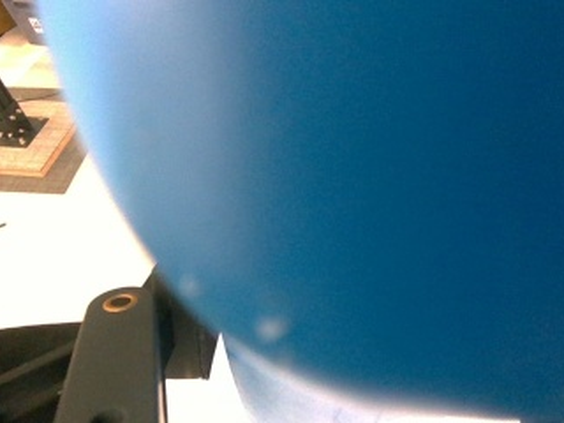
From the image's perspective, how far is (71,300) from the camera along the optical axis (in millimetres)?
1035

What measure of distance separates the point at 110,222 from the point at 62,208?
0.612 feet

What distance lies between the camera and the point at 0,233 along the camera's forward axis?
1195 mm

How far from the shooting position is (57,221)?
1.226m

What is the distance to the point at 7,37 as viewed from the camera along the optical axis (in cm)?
211.4

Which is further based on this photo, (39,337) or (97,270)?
(97,270)

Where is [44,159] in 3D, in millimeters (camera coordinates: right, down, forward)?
(-873, -192, 1405)

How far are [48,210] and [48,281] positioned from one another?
0.949ft

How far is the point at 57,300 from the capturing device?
1037 millimetres

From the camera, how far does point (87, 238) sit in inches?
46.36

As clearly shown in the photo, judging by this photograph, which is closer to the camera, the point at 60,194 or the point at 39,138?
the point at 60,194

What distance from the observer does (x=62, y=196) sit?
50.99 inches

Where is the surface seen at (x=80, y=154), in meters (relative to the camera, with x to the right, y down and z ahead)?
(-0.761, -0.216, 1.439)

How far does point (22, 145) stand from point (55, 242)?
0.547m

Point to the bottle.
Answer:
(404, 192)

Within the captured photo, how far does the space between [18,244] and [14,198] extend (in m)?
0.214

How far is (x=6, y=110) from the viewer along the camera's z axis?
1.414m

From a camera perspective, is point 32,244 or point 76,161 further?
point 76,161
